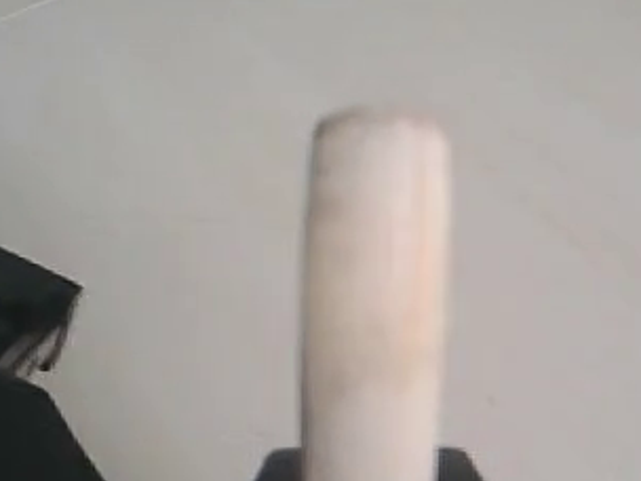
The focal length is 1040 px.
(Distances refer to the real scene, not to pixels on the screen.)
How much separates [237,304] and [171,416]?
6.2cm

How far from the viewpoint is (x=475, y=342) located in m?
0.40

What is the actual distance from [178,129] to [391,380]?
0.50m

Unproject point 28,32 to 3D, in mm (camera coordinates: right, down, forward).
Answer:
(-188, -134, 683)

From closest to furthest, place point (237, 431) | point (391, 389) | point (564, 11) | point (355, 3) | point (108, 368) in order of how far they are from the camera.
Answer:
1. point (391, 389)
2. point (237, 431)
3. point (108, 368)
4. point (564, 11)
5. point (355, 3)

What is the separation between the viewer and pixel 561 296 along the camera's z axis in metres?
0.41

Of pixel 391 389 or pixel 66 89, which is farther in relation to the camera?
pixel 66 89

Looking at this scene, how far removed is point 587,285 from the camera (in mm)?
415

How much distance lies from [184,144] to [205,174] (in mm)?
34

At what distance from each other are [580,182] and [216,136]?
19.5cm

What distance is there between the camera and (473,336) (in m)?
0.41

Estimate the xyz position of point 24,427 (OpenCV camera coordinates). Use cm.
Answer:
(-4.4, 2.8, 15.8)

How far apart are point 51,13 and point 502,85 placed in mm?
326

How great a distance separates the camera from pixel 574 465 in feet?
1.16

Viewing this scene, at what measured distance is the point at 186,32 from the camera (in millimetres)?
643

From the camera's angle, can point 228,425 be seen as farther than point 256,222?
No

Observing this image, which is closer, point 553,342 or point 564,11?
point 553,342

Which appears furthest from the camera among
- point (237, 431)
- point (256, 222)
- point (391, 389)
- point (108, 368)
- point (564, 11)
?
point (564, 11)

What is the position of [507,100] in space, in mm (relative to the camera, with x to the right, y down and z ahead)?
(95, -71, 523)

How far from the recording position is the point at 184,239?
48.9 centimetres

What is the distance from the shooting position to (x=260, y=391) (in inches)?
16.02

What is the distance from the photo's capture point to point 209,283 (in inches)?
18.15

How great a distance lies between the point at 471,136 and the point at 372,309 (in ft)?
1.45
